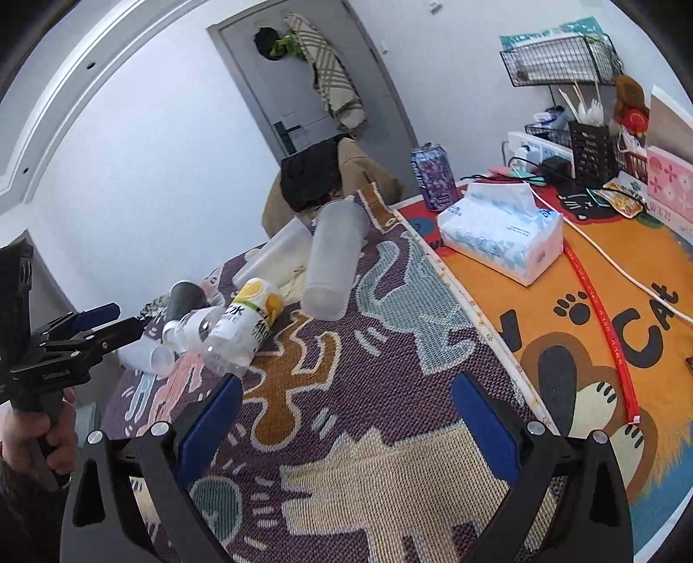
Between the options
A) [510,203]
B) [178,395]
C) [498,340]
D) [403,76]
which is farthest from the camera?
[403,76]

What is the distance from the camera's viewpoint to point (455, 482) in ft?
0.42

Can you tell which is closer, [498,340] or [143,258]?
[498,340]

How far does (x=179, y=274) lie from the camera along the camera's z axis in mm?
1780

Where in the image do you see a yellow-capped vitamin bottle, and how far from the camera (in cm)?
[243, 321], 29.5 cm

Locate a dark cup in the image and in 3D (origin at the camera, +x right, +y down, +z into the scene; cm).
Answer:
(186, 299), at (-30.3, 0.5, 44.2)

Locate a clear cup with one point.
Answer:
(145, 355)

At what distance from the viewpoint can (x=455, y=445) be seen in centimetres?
14.8

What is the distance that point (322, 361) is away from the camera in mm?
265

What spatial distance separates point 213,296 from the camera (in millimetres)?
533

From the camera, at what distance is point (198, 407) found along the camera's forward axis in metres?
0.08

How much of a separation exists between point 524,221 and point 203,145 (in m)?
1.81

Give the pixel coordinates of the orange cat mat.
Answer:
(603, 348)

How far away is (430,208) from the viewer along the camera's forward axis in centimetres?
43.0

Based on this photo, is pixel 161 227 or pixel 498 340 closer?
pixel 498 340

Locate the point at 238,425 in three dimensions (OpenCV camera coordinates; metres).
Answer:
(-0.113, 0.135, 0.240)

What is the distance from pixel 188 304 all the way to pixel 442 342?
1.436 ft

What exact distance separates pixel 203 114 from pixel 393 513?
1.94 metres

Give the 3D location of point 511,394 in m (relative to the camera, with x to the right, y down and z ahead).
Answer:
(0.114, 0.067, 0.149)

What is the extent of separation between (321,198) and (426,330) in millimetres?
811

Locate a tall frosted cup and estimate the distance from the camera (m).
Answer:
(331, 264), 0.309 m

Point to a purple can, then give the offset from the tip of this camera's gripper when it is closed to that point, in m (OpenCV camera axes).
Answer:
[433,176], offset (0.140, -0.232, 0.253)

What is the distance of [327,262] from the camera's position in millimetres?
312
